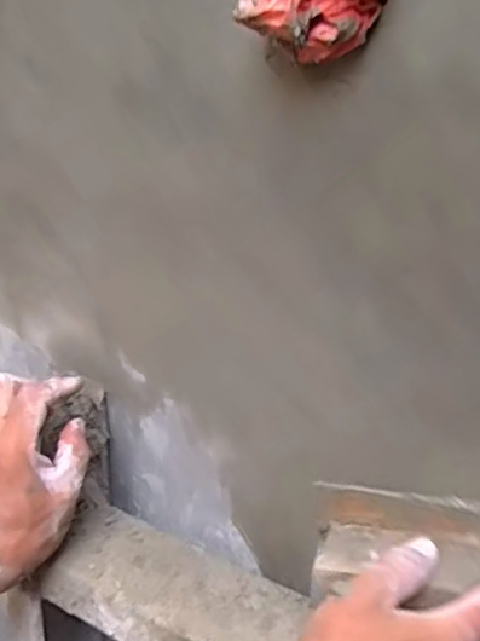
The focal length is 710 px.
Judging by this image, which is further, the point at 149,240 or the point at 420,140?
the point at 149,240

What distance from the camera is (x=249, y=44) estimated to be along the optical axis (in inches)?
13.61

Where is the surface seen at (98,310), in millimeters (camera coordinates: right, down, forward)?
(-103, -7, 519)

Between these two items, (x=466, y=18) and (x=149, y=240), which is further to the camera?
(x=149, y=240)

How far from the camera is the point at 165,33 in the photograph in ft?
1.224

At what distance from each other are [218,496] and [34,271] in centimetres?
21.4

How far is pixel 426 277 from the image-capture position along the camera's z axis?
0.351m

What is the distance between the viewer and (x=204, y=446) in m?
0.498

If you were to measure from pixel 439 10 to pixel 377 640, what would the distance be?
288 millimetres

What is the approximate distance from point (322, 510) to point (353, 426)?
71 millimetres

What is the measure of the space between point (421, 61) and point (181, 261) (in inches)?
8.11

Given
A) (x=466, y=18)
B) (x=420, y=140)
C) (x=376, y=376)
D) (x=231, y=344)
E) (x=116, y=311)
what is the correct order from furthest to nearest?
(x=116, y=311), (x=231, y=344), (x=376, y=376), (x=420, y=140), (x=466, y=18)

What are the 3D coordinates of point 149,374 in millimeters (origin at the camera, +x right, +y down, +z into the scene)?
(-65, 38, 507)

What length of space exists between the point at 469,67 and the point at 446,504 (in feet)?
0.767

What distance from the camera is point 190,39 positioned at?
0.365m

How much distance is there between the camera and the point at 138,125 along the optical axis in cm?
41.2

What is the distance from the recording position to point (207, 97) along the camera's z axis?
376 mm

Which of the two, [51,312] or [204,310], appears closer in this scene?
[204,310]

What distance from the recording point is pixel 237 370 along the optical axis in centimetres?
46.1

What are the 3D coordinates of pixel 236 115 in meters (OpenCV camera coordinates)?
(-0.002, -0.108, 0.374)

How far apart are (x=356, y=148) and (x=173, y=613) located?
314 mm

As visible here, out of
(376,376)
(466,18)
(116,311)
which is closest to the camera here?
(466,18)

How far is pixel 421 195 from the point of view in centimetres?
33.5
